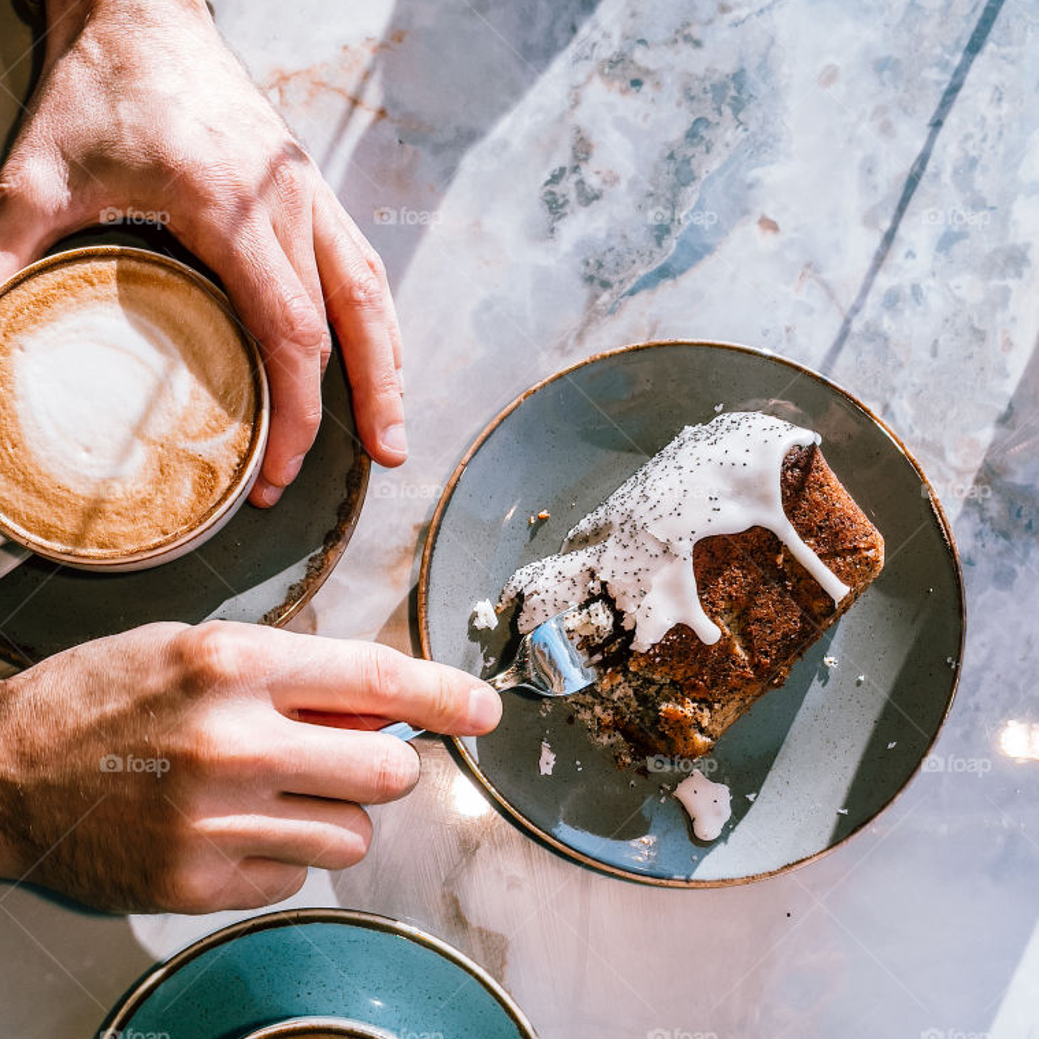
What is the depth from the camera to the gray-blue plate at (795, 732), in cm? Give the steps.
Opposite edges: (418, 612), (964, 612)
Physical size parallel to the image plane ~ 17.5 cm
Size in pixels = 964 - 418 = 546 px
Focal length ~ 2150 px
Depth = focal length * physical size / size in pixels = 2150 * 17.5 / 546 = 68.9 cm
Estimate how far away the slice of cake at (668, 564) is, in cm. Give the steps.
Opposite edges: (589, 712), (848, 491)
Physical size parallel to the image plane ~ 10.7 cm
Size in pixels = sqrt((848 - 589)**2 + (712 - 491)**2) = 340 px
Depth = focal length * physical size / size in pixels = 2150 * 10.7 / 340 = 67.7 cm
